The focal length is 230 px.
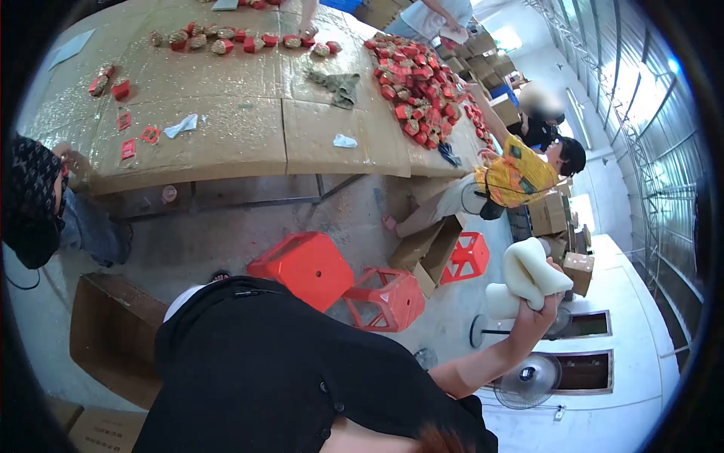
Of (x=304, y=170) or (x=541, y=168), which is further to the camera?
(x=541, y=168)

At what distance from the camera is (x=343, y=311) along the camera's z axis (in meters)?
1.41

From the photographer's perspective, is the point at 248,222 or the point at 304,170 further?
the point at 248,222

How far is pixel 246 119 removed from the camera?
0.62m

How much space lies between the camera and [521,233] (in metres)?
3.27

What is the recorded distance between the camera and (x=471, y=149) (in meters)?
1.55

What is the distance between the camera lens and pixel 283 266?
0.92 m

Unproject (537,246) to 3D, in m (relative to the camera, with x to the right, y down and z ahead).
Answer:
(0.240, 0.022, 0.238)

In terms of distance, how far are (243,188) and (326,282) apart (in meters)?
0.74

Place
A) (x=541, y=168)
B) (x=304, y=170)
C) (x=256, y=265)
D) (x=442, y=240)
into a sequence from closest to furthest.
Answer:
(x=304, y=170) → (x=541, y=168) → (x=256, y=265) → (x=442, y=240)

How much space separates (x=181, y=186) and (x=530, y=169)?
1.81m

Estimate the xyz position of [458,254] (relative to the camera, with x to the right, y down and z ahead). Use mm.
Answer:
(999, 237, 2110)

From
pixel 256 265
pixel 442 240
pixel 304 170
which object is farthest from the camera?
pixel 442 240

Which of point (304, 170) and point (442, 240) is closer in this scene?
point (304, 170)

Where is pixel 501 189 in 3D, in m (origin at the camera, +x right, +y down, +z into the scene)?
(0.784, -0.221, 1.067)

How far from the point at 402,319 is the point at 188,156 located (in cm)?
120.1

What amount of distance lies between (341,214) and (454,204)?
756 mm

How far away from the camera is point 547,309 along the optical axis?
0.23 meters

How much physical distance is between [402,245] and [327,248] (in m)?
0.89

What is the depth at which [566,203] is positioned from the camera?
2.77 m

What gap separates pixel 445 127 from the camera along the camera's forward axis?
1.12 meters

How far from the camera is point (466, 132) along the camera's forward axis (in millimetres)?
1599

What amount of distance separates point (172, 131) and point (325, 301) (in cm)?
91.9
